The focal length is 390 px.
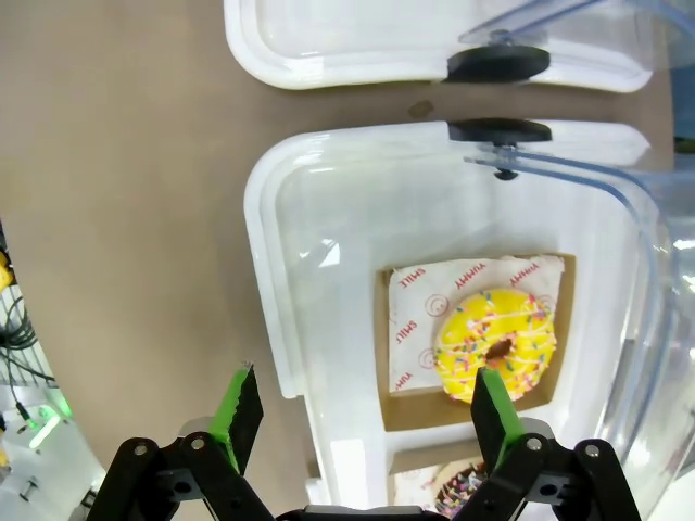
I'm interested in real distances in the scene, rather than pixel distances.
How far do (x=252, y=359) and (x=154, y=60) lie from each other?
233 mm

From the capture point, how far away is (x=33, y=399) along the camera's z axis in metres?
0.456

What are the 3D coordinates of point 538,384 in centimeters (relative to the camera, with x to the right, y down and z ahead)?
(15.4, 9.6, 29.3)

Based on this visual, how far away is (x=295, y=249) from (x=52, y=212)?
0.663 feet

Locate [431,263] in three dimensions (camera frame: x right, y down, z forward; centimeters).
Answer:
(5.5, -0.4, 27.3)

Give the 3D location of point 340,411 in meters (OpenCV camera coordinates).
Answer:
(-0.010, 0.118, 0.312)

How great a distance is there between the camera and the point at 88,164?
0.236 m

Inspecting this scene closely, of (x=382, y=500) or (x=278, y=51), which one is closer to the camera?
(x=278, y=51)

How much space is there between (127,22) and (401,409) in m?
0.358

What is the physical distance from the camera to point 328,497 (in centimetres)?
32.6

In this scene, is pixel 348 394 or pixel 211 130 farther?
pixel 348 394

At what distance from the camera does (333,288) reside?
27.5cm

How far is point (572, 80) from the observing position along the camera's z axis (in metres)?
0.216

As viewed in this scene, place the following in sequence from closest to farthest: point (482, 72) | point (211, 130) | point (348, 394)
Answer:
1. point (482, 72)
2. point (211, 130)
3. point (348, 394)

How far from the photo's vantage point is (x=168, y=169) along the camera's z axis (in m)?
0.244

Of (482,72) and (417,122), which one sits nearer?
(482,72)

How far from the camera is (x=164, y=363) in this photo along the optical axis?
0.960 ft

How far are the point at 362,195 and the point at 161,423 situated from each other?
0.887 ft

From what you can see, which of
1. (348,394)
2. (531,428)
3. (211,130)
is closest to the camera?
(531,428)

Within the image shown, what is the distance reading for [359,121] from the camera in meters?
0.242

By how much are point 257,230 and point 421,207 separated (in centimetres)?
10.8

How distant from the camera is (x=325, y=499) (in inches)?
12.83

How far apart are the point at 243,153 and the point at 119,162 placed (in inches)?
3.69
